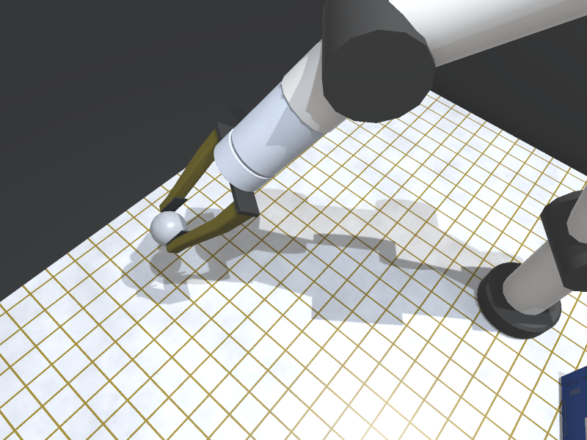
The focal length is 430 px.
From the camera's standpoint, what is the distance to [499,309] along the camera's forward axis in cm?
56.0

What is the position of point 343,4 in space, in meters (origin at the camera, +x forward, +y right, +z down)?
(0.298, 0.035, -0.149)

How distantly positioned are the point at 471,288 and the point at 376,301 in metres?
0.14

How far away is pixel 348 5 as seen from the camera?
29.2 centimetres

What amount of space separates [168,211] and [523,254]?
521 mm

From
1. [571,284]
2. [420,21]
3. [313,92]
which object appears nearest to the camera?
[420,21]

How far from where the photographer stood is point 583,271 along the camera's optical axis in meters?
0.43

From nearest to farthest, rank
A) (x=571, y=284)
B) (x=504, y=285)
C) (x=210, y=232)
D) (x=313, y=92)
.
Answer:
(x=313, y=92) < (x=210, y=232) < (x=571, y=284) < (x=504, y=285)

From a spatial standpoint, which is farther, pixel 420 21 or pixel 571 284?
pixel 571 284

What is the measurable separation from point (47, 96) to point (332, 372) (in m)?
1.93

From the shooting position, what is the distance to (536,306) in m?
0.54

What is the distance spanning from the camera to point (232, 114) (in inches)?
75.63

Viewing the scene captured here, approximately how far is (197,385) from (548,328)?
0.45m

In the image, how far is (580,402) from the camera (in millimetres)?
498

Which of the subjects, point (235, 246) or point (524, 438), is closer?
point (524, 438)

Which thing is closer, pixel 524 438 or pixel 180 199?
pixel 180 199

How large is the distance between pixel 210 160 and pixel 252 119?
0.346 ft

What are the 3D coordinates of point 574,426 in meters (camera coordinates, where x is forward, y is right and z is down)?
(0.496, 0.323, 0.238)

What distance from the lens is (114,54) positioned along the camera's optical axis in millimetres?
2096

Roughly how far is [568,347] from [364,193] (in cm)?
35.2

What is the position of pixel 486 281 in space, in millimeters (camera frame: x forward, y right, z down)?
(586, 262, 83)

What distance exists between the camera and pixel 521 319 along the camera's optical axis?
55.4 centimetres

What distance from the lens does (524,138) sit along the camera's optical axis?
785 millimetres
